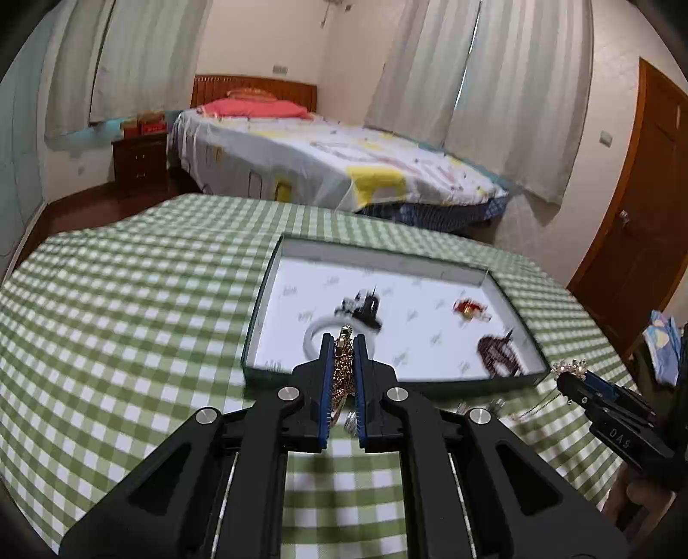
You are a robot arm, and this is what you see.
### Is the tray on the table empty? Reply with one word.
No

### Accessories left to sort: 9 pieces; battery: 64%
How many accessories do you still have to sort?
9 pieces

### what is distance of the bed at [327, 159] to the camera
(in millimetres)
It's roughly 624 millimetres from the lens.

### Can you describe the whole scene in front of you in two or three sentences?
I'm in a bedroom, looking over a table with a green and white checked cloth and a shallow tray holding several small accessories. My gripper is holding a gold-coloured ornament, and another gripper at the right holds a small decorative piece. Behind the table are a bed, pale curtains and a brown door.

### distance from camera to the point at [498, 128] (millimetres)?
About 1316 millimetres from the camera.

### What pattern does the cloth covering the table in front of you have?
Green and white checks

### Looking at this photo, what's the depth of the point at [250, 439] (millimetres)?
Close to 53 millimetres.

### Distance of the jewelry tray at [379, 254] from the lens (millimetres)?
The jewelry tray at [379, 254] sits about 373 millimetres away.

